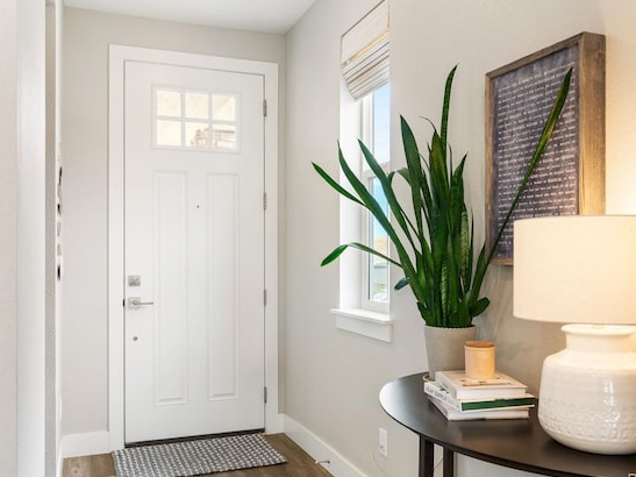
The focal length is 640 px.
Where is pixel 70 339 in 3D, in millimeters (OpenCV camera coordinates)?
(-1389, 565, 3644)

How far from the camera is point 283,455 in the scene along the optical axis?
359 centimetres

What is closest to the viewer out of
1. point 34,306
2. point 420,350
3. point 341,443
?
point 34,306

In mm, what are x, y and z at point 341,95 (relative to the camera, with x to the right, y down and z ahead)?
(116, -709, 3209)

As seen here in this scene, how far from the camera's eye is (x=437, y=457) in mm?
2262

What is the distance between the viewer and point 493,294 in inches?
76.6

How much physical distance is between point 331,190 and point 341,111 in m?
0.41

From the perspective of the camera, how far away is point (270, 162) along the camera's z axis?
4.06 meters

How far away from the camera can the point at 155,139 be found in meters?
3.84

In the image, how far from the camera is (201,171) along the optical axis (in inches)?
154

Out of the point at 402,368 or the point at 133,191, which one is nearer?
the point at 402,368

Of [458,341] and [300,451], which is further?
[300,451]

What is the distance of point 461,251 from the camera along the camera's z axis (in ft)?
6.16

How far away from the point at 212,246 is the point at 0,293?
2661 mm

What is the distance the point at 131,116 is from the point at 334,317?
1.68 m

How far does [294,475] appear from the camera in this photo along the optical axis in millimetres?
3295

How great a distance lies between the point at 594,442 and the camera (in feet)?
4.07

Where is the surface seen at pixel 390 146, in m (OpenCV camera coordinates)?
(0.30, -0.38, 2.67)

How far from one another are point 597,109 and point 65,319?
305cm

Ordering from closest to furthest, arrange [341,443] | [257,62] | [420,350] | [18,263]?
[18,263] → [420,350] → [341,443] → [257,62]

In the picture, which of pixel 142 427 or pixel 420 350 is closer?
pixel 420 350

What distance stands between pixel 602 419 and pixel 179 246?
2.99 m

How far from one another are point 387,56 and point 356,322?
3.93 ft
